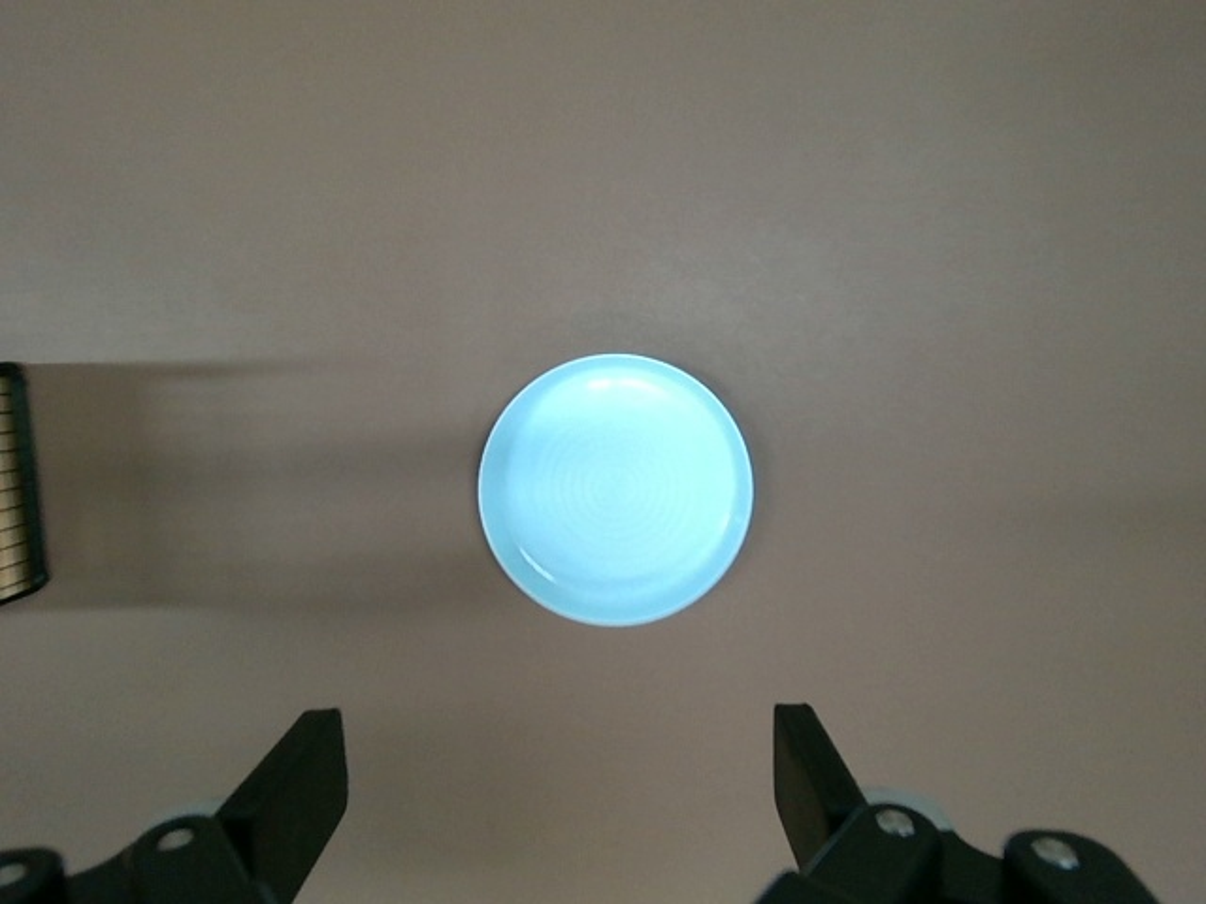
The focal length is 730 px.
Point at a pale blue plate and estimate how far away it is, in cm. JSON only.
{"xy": [617, 479], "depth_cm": 49.6}
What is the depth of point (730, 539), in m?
0.494
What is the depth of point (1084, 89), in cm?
47.1
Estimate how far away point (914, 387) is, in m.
0.493
